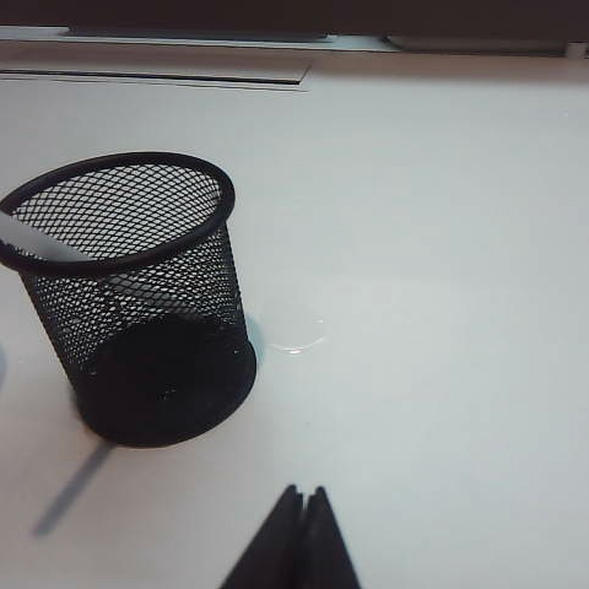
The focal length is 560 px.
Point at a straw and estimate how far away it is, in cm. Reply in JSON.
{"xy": [7, 234], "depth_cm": 16.8}
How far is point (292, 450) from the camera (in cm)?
24.4
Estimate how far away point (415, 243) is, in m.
0.373
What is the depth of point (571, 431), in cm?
25.2
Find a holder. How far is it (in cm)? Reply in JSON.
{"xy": [131, 307], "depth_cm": 20.8}
